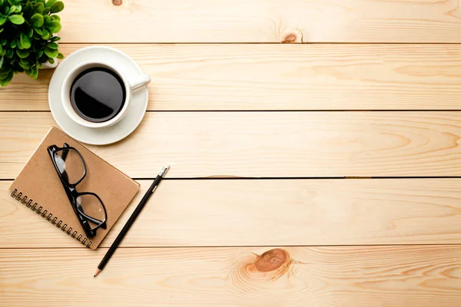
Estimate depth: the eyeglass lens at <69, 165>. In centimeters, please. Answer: 85.7 cm, roughly.
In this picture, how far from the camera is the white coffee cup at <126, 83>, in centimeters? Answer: Depth: 81.8 cm.
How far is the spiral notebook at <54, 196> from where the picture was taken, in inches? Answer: It's 33.9 in away.
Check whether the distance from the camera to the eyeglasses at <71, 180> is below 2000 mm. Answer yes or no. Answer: Yes
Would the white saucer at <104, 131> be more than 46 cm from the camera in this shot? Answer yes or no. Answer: Yes
